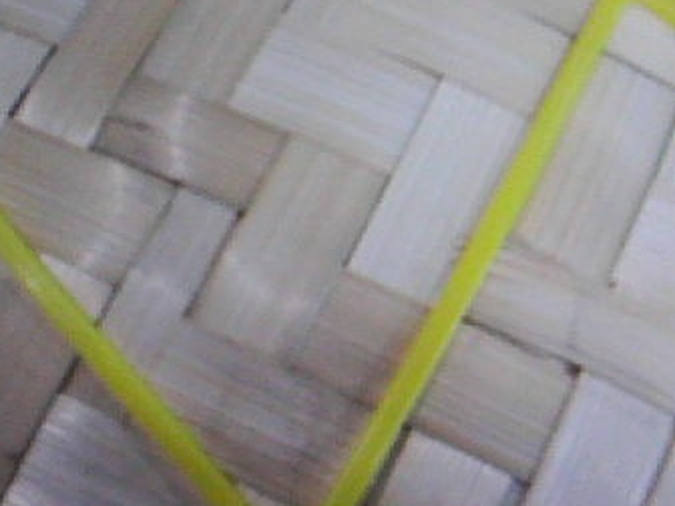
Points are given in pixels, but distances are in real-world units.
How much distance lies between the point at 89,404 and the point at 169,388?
11 mm

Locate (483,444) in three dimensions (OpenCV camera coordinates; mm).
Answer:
(19, 25, 131)

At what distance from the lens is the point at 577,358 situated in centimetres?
13.6

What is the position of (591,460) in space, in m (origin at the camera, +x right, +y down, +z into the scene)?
(0.034, 0.028, 0.135)

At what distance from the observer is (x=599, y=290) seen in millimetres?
139

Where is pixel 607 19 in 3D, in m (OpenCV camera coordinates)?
(0.039, -0.033, 0.149)

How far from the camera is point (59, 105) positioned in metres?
0.14

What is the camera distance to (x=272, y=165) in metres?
0.14

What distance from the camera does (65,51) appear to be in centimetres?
14.2

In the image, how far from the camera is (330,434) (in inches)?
5.03

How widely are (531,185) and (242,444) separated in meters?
0.05

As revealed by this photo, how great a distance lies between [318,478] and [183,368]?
0.075 ft

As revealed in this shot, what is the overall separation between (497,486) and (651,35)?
6.9cm

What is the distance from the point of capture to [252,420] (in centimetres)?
12.8

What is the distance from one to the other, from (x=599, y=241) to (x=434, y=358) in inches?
1.15

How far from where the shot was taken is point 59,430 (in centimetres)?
12.8

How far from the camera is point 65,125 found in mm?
138
